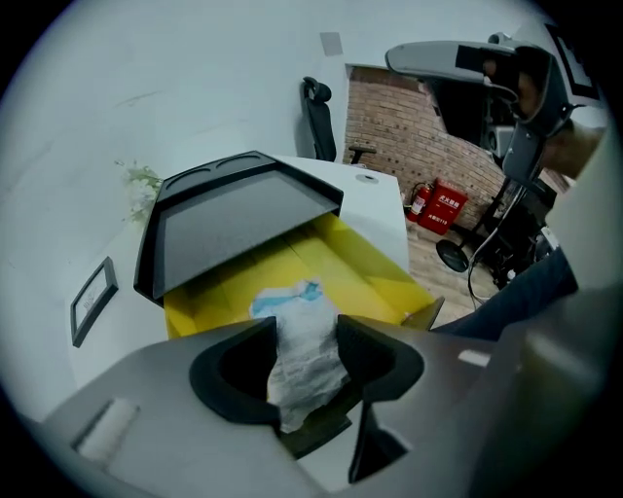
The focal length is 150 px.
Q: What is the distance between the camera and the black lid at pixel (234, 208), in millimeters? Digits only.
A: 158
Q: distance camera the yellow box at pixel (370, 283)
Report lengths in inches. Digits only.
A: 5.7
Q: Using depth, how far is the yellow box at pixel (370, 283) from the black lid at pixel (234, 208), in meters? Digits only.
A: 0.174
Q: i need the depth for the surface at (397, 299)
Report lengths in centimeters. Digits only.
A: 12.6
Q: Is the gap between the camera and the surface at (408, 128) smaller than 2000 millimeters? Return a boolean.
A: True
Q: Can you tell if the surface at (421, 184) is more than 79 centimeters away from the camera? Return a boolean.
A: True
